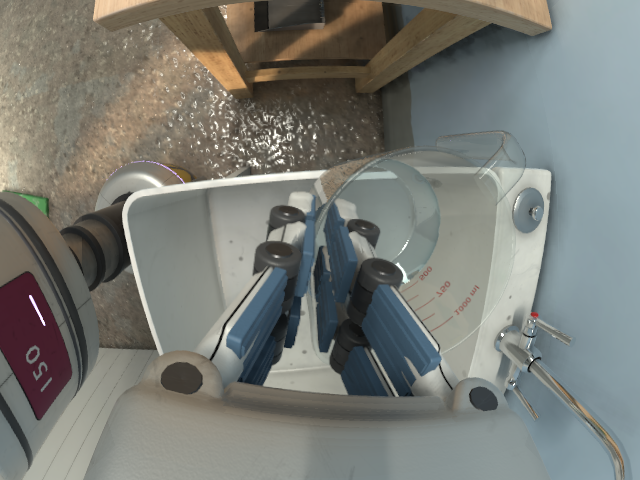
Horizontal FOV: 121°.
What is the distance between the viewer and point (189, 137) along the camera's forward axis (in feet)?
3.50

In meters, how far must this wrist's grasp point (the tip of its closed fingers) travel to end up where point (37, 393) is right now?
0.33

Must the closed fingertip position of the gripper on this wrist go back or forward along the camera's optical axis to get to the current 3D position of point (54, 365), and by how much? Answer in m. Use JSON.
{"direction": "forward", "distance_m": 0.077}

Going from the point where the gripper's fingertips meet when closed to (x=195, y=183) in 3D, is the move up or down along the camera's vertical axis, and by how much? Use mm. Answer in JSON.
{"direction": "up", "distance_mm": 69}

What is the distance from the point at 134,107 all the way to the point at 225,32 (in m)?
0.76

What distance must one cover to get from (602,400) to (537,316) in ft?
0.57

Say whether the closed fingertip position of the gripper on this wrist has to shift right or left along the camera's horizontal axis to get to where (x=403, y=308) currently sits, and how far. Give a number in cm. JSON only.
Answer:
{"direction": "right", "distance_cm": 2.6}

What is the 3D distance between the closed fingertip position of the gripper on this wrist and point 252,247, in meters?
0.53

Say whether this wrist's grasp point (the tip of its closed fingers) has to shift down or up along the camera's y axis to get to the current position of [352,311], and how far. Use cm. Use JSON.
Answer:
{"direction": "down", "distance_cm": 1.8}

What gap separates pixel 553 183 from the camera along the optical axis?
36.3 centimetres

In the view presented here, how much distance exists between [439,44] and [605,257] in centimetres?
51.3

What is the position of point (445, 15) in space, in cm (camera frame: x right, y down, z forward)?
(22.1, -39.5, 39.9)

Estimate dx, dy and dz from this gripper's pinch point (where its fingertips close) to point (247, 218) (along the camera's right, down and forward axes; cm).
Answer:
(-15.4, -5.3, 49.1)

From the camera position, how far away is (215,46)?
485 millimetres

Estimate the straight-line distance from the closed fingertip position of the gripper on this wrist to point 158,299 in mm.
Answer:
329

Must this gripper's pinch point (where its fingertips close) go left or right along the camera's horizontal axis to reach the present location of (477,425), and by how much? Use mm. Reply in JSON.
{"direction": "right", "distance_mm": 33}

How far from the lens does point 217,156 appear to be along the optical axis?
110.3cm

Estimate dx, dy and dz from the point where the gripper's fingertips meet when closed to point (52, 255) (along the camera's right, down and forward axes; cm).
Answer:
(-32.4, 1.2, 12.0)

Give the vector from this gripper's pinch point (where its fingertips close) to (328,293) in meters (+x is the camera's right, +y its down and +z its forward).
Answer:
(0.006, 0.016, -0.020)

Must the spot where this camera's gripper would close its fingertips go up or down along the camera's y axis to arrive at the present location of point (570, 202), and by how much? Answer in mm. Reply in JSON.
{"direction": "up", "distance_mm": 61}
